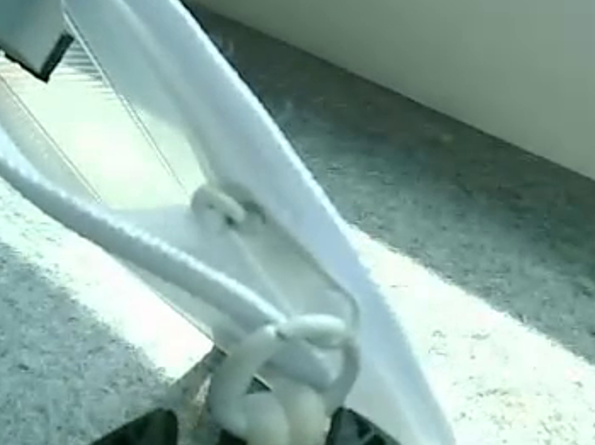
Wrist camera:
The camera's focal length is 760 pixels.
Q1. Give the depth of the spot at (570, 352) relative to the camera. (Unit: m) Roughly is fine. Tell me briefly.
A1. Looks like 0.35 meters.

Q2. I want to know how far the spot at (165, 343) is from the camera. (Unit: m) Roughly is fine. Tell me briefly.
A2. Maybe 0.32 meters.

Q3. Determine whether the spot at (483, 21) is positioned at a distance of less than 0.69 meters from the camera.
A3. Yep

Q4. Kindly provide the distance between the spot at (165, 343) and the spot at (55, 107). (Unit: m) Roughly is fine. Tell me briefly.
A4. I get 0.17 meters.

